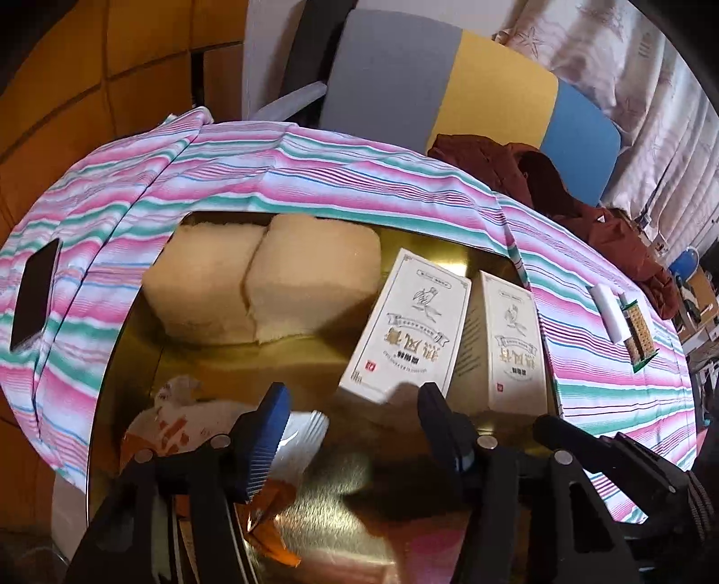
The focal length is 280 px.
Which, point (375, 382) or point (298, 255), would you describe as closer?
point (375, 382)

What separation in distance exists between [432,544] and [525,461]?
0.375ft

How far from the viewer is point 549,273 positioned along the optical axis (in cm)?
29.5

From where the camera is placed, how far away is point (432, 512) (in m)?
0.138

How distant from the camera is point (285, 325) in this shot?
0.167m

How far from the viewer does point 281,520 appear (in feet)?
0.396

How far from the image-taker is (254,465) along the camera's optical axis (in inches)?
2.70

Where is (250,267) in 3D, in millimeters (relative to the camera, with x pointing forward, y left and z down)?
(143, 57, -25)

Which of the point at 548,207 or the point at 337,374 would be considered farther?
the point at 548,207

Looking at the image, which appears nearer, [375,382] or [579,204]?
[375,382]

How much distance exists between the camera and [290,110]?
53.2cm

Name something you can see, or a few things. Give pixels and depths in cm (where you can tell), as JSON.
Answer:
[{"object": "shiny gold tray", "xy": [216, 360], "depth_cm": 17.0}, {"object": "white bar", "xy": [606, 310]}, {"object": "black phone", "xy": [34, 301]}, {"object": "orange-and-white packet", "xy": [179, 422], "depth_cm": 9.6}, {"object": "green snack packet", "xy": [637, 332]}, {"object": "brown jacket", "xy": [561, 188], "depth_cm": 48.4}]

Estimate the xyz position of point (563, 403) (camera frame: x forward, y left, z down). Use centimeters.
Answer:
(19.1, -19.4, 8.3)

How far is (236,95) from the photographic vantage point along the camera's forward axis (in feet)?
2.949

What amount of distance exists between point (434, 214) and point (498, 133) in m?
0.731

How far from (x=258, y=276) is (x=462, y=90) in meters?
0.920

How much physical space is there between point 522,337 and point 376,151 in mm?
348

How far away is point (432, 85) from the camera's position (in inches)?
24.52
